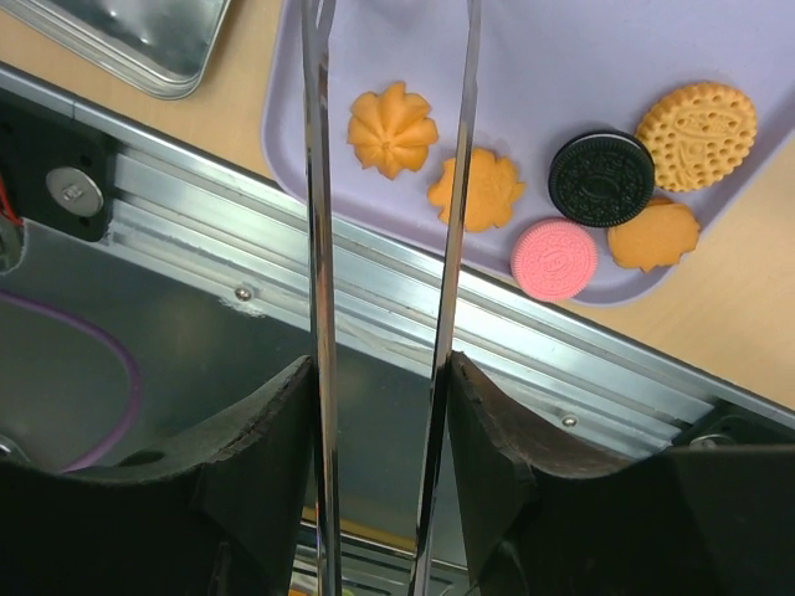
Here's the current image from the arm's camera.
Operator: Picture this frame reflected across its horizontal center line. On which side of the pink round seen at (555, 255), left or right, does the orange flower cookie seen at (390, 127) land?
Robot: left
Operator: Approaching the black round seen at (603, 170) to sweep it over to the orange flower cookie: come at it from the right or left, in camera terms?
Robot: right
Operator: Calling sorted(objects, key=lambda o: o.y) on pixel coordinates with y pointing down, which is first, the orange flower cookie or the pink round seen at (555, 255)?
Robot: the orange flower cookie
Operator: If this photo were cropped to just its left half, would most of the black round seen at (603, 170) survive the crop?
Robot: no
